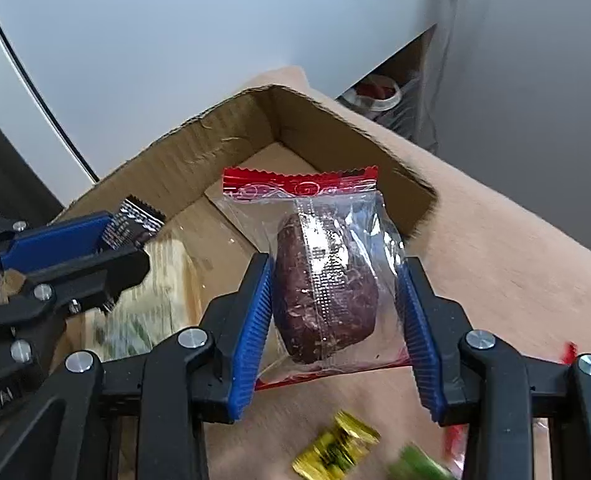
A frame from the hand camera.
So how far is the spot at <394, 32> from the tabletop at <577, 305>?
500 mm
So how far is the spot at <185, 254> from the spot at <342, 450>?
151 mm
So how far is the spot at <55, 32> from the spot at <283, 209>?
252 mm
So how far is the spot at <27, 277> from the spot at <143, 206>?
62 mm
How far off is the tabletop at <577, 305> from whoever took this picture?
207 mm
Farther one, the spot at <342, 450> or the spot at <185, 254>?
the spot at <185, 254>
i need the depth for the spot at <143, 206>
160 mm
